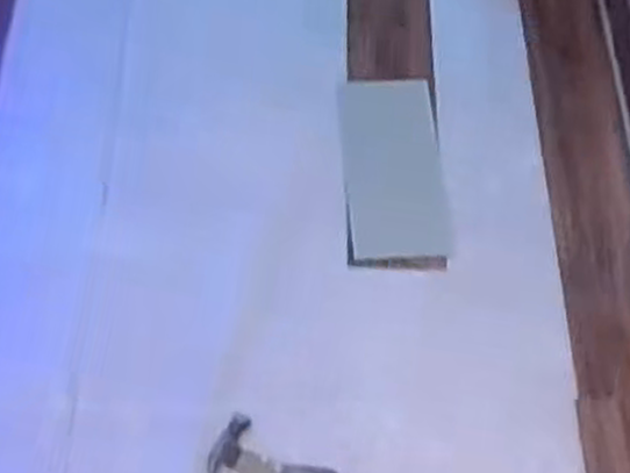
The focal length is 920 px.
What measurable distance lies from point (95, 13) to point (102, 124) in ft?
1.027

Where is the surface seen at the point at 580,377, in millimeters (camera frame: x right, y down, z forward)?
(431, 228, 1498)

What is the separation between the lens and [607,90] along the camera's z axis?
175.4cm

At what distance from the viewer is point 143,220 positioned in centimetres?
173.5

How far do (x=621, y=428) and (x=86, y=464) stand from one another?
83.4cm

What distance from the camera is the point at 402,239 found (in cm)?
164.2

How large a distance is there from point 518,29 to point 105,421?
1064mm

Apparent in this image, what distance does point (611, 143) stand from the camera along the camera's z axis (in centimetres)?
171.0

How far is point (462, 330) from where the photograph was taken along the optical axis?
1.518m

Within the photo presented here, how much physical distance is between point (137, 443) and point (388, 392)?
400 millimetres

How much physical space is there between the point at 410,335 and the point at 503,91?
539 millimetres

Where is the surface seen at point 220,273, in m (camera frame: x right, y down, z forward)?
(-0.168, 0.065, 1.644)

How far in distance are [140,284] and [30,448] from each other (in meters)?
0.329

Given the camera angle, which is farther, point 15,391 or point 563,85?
point 563,85

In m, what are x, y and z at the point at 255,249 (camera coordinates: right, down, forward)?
(-0.108, 0.023, 1.677)

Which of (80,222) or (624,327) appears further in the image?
(80,222)

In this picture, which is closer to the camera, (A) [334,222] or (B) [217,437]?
(B) [217,437]

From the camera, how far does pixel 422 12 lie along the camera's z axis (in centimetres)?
184.1

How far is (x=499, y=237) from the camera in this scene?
5.323 feet

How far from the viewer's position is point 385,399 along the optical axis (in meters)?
1.467

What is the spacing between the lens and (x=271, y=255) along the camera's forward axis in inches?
65.25
